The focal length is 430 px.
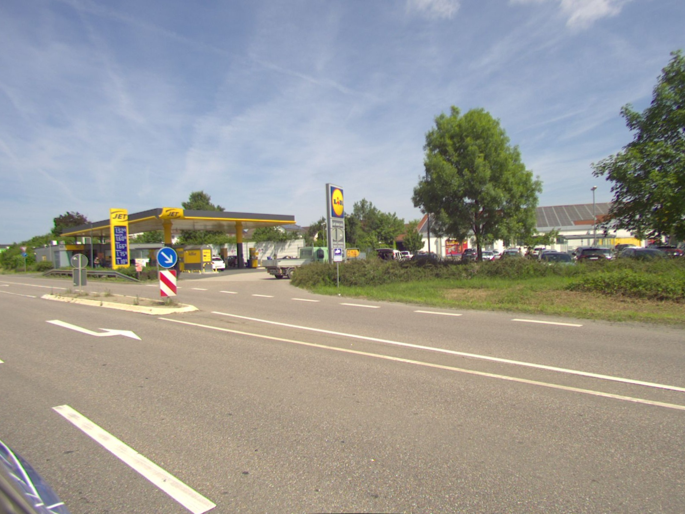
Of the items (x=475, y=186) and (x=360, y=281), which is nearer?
(x=475, y=186)

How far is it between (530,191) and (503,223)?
5.97 feet

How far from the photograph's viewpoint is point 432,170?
19.1 m

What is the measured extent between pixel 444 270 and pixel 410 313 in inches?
310

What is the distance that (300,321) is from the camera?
10943 mm

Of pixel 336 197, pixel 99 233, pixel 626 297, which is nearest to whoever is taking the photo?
pixel 626 297

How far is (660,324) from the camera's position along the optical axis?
8.70m

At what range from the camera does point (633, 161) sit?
56.9ft

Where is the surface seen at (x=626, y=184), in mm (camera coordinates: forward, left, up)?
(17603, -12065, 2978)

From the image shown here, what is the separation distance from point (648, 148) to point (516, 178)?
510cm

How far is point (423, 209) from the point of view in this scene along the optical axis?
20543 millimetres

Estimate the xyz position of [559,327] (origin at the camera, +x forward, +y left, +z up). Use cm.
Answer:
(877, -455, -143)

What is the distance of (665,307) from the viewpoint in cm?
1162

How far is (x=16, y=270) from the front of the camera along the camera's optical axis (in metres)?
66.9

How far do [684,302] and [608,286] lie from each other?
80.0 inches

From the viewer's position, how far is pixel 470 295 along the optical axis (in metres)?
15.9

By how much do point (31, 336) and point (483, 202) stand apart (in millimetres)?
15611

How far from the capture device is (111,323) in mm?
11064

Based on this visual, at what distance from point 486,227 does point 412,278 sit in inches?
166

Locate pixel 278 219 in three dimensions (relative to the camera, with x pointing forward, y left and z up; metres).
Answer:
(49.60, 7.25, 4.19)

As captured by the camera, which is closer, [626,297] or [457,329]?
[457,329]

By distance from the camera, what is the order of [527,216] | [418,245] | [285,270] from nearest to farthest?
[527,216] → [285,270] → [418,245]

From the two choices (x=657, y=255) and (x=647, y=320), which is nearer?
(x=647, y=320)
